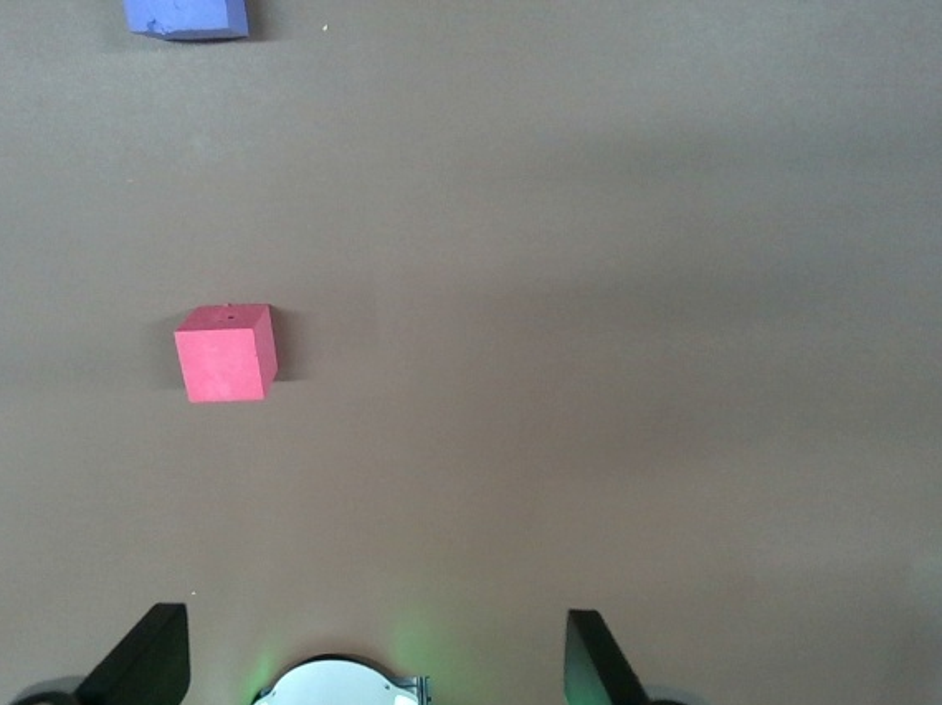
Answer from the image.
How far to the side of the end effector does the block near (227, 355) lie in centimetres?
Roughly 13.4 cm left for the block near (227, 355).

How far ahead of the fingertips is the block near (227, 355), measured along the gripper's pointing direction in centimetres?
About 32.6 cm, forward only.

